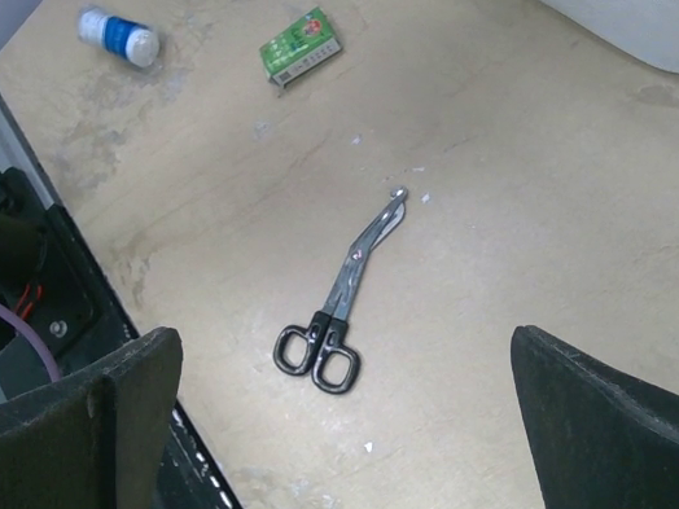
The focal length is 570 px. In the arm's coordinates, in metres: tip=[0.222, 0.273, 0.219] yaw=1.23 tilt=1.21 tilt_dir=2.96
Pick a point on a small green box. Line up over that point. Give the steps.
Small green box: at (305, 45)
Going straight down, the gripper lands at: (485, 394)
Gap right in the image ~ -0.110 m
Gap up in the image ~ 0.256 m
Image right, in the arm's axes = (cos(yaw), sin(yaw)) = (cos(1.23), sin(1.23)) = (0.334, 0.942)
Image up, in the arm's axes = (-sin(yaw), cos(yaw)) = (-0.942, 0.334)
Move = gap right * image right + gap up * image up = -0.110 * (0.334, 0.942) + 0.256 * (-0.942, 0.334) = (-0.278, -0.018) m
New position = tip + move = (0.222, 0.273) + (-0.278, -0.018) = (-0.056, 0.255) m
Length of the move = sqrt((-0.278)**2 + (-0.018)**2) = 0.279 m
Lined up already (within 0.02 m)? 0.279 >= 0.02, so no
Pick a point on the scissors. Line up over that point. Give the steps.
Scissors: at (323, 334)
Going straight down, the gripper lands at: (485, 394)
Gap right in the image ~ -0.104 m
Gap up in the image ~ 0.042 m
Image right, in the arm's axes = (cos(yaw), sin(yaw)) = (cos(1.23), sin(1.23)) = (0.334, 0.942)
Image up, in the arm's axes = (-sin(yaw), cos(yaw)) = (-0.942, 0.334)
Move = gap right * image right + gap up * image up = -0.104 * (0.334, 0.942) + 0.042 * (-0.942, 0.334) = (-0.074, -0.084) m
New position = tip + move = (0.222, 0.273) + (-0.074, -0.084) = (0.148, 0.189) m
Length of the move = sqrt((-0.074)**2 + (-0.084)**2) = 0.112 m
Lined up already (within 0.02 m)? 0.112 >= 0.02, so no
